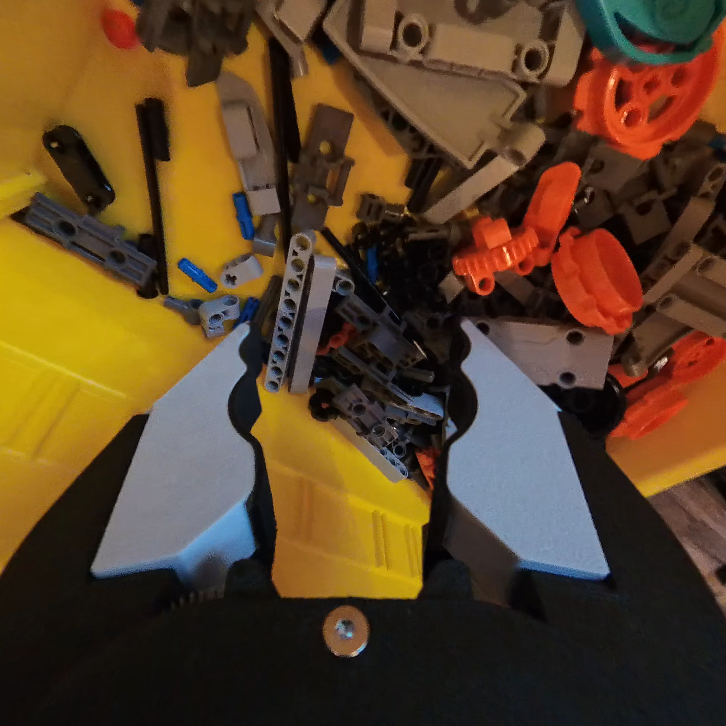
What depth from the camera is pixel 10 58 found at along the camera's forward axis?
0.080 metres

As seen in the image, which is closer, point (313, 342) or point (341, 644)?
point (341, 644)

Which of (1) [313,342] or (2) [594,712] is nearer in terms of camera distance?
(2) [594,712]

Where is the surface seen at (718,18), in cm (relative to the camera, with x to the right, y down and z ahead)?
(8.4, -8.1, 9.2)

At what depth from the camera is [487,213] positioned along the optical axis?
139 mm

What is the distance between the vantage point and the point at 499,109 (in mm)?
106

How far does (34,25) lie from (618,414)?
0.673ft

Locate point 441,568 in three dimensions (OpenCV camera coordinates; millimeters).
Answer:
(12, 31, 61)

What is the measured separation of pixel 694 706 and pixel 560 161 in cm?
12.8

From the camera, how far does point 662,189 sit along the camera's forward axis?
12.7cm

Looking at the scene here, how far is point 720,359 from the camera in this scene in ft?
0.613

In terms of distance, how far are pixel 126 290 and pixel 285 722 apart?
146 mm

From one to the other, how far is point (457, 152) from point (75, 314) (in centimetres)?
12.9

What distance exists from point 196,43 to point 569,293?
12.8 cm

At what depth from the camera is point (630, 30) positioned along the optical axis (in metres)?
0.096

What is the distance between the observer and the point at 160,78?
0.360 feet

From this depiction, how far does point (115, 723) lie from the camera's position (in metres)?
0.043

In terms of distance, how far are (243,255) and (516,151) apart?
3.78 inches

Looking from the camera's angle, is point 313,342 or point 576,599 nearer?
point 576,599

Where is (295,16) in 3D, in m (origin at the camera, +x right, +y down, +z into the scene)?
(-0.016, -0.084, 0.094)

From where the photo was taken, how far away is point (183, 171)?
0.126 m
